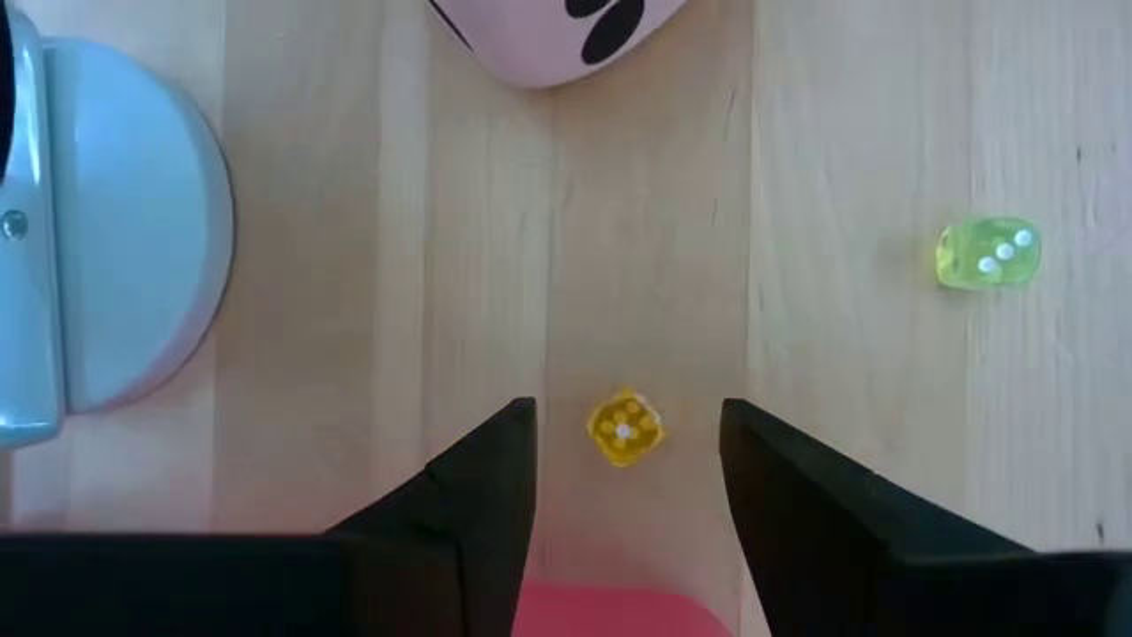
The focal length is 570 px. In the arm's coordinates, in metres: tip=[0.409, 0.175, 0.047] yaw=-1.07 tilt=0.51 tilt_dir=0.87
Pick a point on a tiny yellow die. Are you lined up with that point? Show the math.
Tiny yellow die: pixel (621, 427)
Going straight down, the gripper lands at: (634, 420)
Gap right in the image ~ -0.003 m
Gap up in the image ~ -0.001 m
Image right, in the arm's axes = (cos(yaw), sin(yaw)) = (cos(-1.07), sin(-1.07)) = (0.480, -0.877)
Image up, in the arm's axes = (-sin(yaw), cos(yaw)) = (0.877, 0.480)
Move = gap right * image right + gap up * image up = -0.003 * (0.480, -0.877) + (-0.001) * (0.877, 0.480) = (-0.002, 0.002) m
Goal = tip + move = (0.409, 0.175) + (-0.002, 0.002) = (0.407, 0.177) m
Length of the move = sqrt((-0.002)**2 + 0.002**2) = 0.003 m
Lined up (within 0.02 m)? 0.003 < 0.02, so yes
